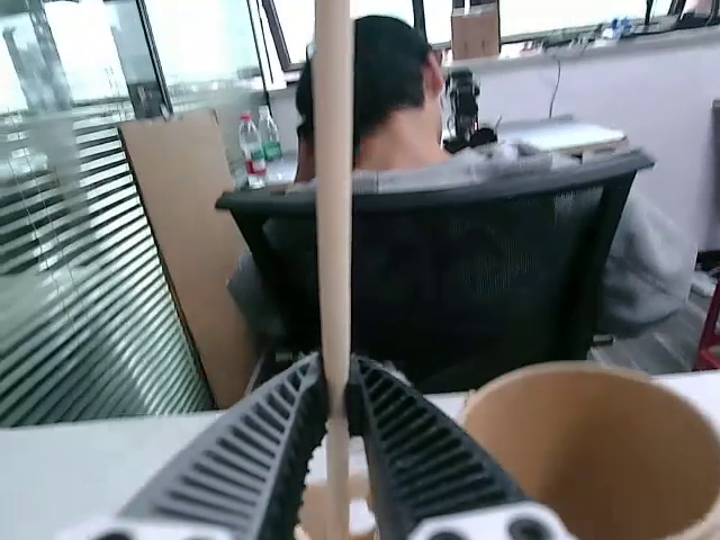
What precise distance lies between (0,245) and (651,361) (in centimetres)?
166.7

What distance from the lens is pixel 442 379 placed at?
68.6 cm

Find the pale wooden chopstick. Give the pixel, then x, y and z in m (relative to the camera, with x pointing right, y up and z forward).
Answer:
(333,169), at (-0.005, 0.020, 0.100)

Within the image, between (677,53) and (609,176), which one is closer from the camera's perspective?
(609,176)

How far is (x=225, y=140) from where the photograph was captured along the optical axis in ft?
4.335

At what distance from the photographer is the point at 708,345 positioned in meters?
1.463

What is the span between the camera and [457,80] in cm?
108.1

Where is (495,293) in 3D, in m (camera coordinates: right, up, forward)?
(0.162, -0.027, 0.608)

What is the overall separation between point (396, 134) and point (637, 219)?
316 millimetres

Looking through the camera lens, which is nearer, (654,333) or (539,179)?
(539,179)

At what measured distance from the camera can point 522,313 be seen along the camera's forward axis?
638 millimetres

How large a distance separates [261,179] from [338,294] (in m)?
1.362

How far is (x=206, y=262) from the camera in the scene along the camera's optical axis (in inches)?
41.67

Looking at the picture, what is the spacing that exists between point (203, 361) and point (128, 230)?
0.299 meters

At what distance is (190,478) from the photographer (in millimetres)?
85

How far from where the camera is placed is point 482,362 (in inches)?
26.57

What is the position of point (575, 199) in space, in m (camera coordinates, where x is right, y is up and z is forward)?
(0.234, 0.077, 0.553)

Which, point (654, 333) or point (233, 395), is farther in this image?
point (654, 333)
